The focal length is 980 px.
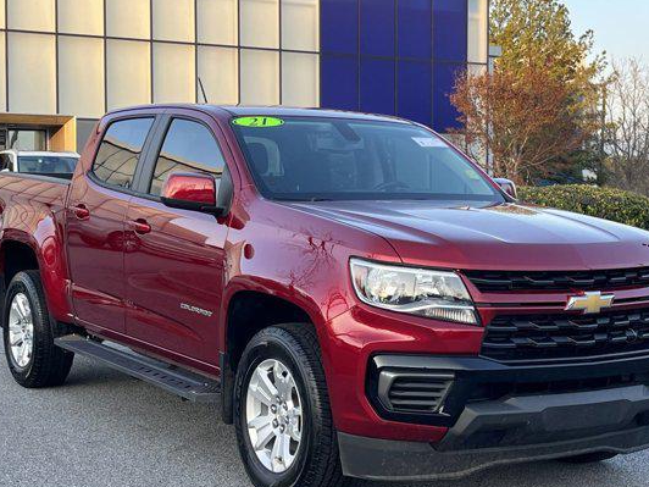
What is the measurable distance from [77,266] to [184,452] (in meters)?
1.64

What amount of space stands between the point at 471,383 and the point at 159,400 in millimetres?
3218

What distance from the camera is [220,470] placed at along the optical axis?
502cm

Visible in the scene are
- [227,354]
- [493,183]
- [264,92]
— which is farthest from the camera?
[264,92]

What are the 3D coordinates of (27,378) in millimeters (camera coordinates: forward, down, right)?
(6912, 955, -2094)

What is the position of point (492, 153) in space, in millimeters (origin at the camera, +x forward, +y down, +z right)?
(33563, -3099, 5759)

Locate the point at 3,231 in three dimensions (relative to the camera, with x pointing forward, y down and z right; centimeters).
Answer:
(735, -9, -241)

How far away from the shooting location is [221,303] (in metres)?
4.81

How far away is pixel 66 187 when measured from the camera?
667 centimetres

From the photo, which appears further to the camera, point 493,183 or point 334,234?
point 493,183

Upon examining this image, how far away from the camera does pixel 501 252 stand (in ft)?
13.2

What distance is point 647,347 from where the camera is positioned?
4.38m

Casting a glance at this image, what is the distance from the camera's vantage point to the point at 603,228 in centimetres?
463

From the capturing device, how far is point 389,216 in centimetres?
451

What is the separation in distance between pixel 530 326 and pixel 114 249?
2796mm

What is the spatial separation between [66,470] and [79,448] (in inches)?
16.7

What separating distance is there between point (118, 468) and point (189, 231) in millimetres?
1270

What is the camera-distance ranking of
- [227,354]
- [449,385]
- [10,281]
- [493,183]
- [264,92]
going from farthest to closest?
[264,92], [10,281], [493,183], [227,354], [449,385]

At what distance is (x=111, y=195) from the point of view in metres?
6.01

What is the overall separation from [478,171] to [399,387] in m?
2.39

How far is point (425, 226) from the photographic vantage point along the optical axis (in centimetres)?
429

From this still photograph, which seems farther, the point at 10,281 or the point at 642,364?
the point at 10,281

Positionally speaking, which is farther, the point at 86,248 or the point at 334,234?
the point at 86,248
